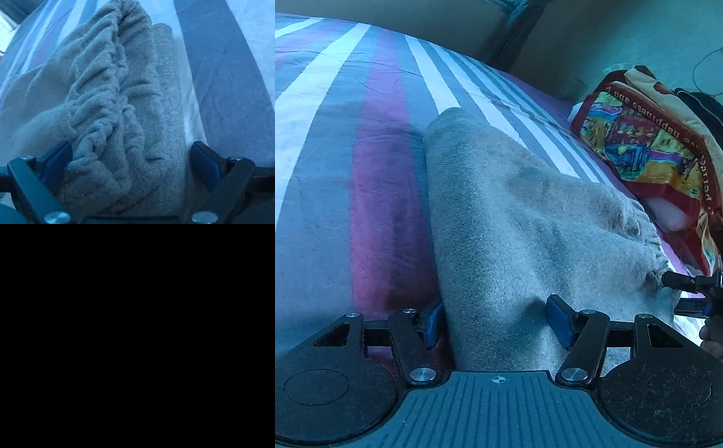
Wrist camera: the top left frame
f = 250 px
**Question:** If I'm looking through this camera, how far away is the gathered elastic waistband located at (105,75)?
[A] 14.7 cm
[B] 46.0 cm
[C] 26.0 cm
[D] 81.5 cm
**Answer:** A

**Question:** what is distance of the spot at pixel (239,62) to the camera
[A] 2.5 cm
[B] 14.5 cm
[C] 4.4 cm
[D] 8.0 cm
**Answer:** B

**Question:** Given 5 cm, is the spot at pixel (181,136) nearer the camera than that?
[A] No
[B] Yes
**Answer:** A

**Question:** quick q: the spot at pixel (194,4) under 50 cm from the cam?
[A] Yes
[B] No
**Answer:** A

